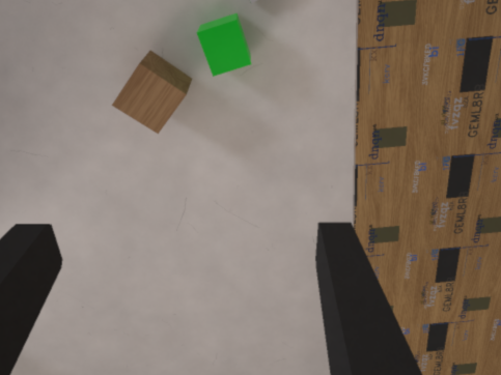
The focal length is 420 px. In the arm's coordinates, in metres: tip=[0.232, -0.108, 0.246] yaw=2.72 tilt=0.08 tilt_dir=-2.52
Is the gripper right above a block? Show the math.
Block: pixel (224, 45)
Spot straight below the gripper: (222, 46)
Offset right in the picture ≈ 0.001 m
Offset up in the picture ≈ 0.000 m
Picture right, in the arm's axes = (cos(yaw), sin(yaw)) = (cos(2.72), sin(2.72)) = (-0.912, 0.409)
Picture up, in the arm's axes = (-sin(yaw), cos(yaw)) = (-0.409, -0.912)
Move = offset right · picture right + offset up · picture up = 0.001 · (-0.912, 0.409) + 0.000 · (-0.409, -0.912) = (-0.001, 0.000) m
Target = tip + move = (0.232, -0.108) + (-0.001, 0.000) = (0.231, -0.108) m
Length of the move = √((-0.001)² + 0.000²) = 0.001 m
Lined up (within 0.02 m)? 0.001 < 0.02, so yes
